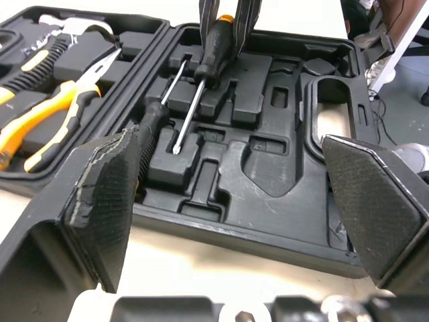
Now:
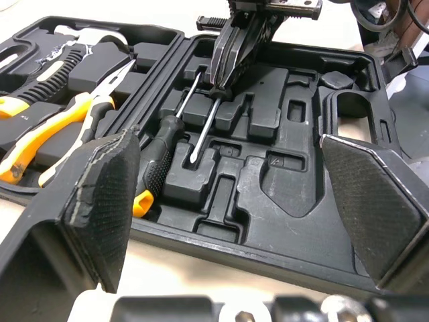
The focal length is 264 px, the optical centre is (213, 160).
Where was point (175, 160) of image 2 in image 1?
[160, 145]
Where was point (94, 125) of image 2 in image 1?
[80, 113]
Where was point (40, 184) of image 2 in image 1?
[26, 170]
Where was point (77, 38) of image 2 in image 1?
[62, 28]
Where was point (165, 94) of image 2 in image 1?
[150, 81]
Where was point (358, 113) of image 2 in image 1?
[338, 99]
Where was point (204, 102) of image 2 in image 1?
[189, 89]
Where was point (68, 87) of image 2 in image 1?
[54, 76]
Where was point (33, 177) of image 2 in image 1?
[19, 163]
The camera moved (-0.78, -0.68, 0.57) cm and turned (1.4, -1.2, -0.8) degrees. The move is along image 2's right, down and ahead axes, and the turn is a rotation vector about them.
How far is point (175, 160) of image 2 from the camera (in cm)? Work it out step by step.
In image 1: (160, 145)
Lens distortion: small
With the camera's turn undone = (160, 145) rotated by (-1.4, 1.2, 0.8) degrees = (166, 151)
Disparity in x = 166 - 175 = -9 px, too small to triangulate
Depth by eye ≈ 18.1 cm
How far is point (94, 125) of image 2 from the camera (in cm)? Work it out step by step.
In image 1: (80, 113)
Lens distortion: small
With the camera's turn undone = (80, 113) rotated by (-1.4, 1.2, 0.8) degrees = (88, 118)
Disparity in y = 118 - 125 = -7 px, too small to triangulate
Depth by eye ≈ 19.9 cm
